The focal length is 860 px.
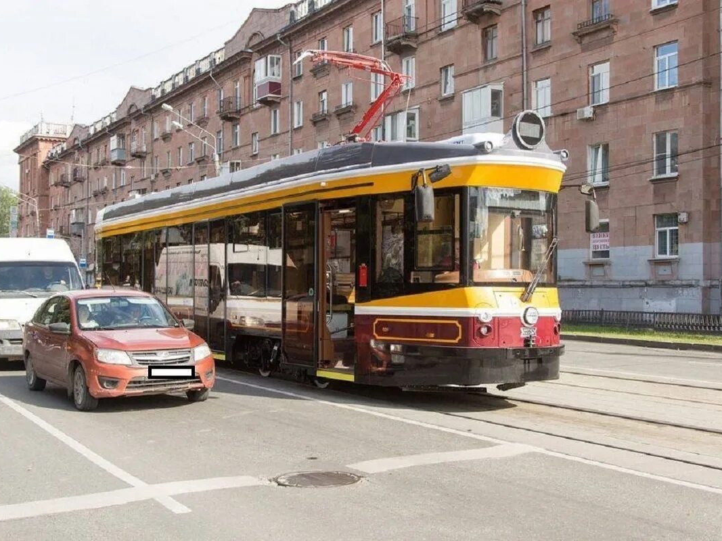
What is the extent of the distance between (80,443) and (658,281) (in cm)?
2469

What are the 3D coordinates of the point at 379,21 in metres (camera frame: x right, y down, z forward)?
(0.91, -12.03, 41.50)

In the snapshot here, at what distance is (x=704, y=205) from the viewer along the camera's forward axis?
28168 millimetres

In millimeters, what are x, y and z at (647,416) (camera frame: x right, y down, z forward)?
(3363, 1713, 10090)

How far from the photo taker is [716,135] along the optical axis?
2812 centimetres

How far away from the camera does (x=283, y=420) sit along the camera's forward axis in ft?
31.5

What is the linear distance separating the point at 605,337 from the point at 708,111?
9.03m

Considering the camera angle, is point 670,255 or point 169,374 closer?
point 169,374

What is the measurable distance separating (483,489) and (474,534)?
115 centimetres

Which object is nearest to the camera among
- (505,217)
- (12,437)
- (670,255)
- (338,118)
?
(12,437)

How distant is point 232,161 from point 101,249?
101 feet

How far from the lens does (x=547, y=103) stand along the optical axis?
33.6 meters

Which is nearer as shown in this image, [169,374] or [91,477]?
[91,477]

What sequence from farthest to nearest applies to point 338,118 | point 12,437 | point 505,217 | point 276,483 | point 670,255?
point 338,118, point 670,255, point 505,217, point 12,437, point 276,483

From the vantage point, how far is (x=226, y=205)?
14.3 m

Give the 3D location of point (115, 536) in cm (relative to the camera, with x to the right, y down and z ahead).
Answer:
(-153, 166, 538)

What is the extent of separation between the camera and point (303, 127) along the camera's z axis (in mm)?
47301

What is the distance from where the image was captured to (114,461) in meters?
7.56

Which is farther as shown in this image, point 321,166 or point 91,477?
point 321,166

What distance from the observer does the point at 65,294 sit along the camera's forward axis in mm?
11985

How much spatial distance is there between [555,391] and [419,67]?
2932 cm

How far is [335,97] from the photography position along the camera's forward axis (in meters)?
44.8

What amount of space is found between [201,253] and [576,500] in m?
10.3
